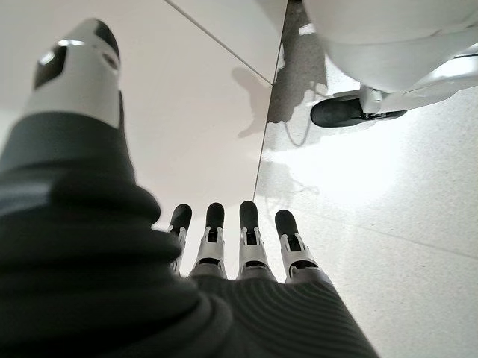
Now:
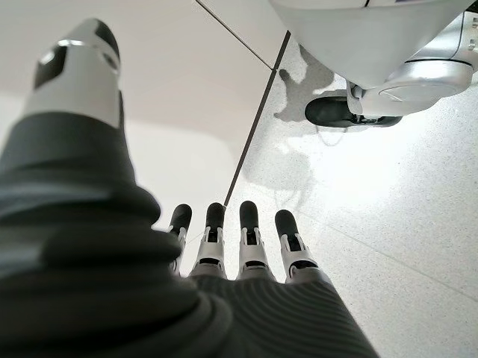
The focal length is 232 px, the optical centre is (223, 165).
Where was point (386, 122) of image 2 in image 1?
[394, 115]
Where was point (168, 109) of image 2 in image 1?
[195, 143]
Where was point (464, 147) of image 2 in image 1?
[476, 123]
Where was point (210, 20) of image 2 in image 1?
[220, 50]
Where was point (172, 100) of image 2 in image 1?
[198, 133]
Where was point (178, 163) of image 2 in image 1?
[208, 194]
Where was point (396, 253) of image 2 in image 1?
[435, 240]
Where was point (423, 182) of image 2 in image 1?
[444, 164]
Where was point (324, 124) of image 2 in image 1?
[331, 125]
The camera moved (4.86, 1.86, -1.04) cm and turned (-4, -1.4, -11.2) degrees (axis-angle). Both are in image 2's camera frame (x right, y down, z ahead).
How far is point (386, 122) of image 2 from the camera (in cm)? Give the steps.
Match in image 1: (394, 115)
Lens distortion: too large to triangulate
Depth ≈ 47.9 cm
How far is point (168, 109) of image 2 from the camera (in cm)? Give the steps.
Match in image 1: (195, 143)
Lens distortion: small
With the camera's turn undone = (195, 143) rotated by (4, 1.4, 11.2) degrees = (207, 122)
Disparity in x = 207 − 168 = 39 px
Pixels from centre = 207 − 223 = -16 px
Depth = (focal length × move right − pixels from centre × move ahead) / disparity = (232 × 4.86 − (-16) × (-1.04)) / 39 = (1127.52 − 16.64) / 39 = 1110.88 / 39 = 28.5 cm
